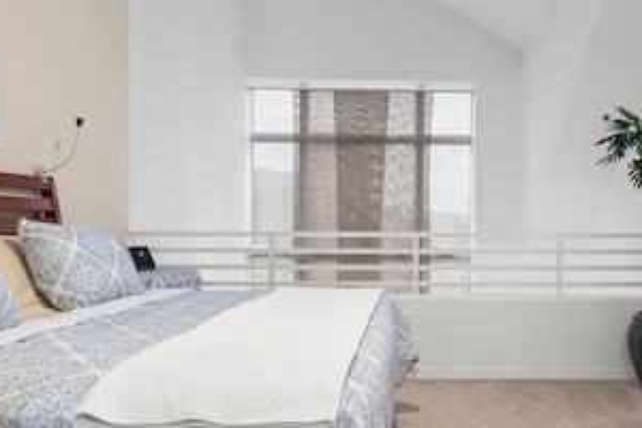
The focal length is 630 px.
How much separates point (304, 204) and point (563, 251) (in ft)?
12.5

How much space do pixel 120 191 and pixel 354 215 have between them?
3427 millimetres

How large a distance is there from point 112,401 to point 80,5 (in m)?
3.09

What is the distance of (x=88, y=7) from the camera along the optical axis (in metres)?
3.95

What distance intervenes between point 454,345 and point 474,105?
3768 millimetres

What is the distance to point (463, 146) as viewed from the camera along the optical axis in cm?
723

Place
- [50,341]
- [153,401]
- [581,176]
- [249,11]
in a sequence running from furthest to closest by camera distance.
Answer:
[249,11] → [581,176] → [50,341] → [153,401]

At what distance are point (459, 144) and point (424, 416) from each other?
4.48 meters

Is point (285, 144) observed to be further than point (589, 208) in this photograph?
Yes

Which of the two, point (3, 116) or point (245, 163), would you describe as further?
point (245, 163)

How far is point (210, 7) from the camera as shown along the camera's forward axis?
6081mm

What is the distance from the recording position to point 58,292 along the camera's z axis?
277 centimetres

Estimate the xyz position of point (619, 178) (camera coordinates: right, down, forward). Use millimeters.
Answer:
(2642, -313, 5248)

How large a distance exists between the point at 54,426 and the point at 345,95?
638 cm

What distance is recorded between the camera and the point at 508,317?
4094 mm

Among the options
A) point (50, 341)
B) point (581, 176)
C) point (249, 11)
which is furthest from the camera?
point (249, 11)

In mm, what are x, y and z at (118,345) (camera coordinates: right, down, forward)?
(-556, 376, 1892)

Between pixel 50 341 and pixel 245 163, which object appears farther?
pixel 245 163

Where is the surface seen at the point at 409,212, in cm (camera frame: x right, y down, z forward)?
(106, -1, 727)

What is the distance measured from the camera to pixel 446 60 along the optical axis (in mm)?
7026

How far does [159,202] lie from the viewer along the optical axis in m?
5.04

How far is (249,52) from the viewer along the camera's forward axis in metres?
7.32

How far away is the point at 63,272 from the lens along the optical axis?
2.80 metres
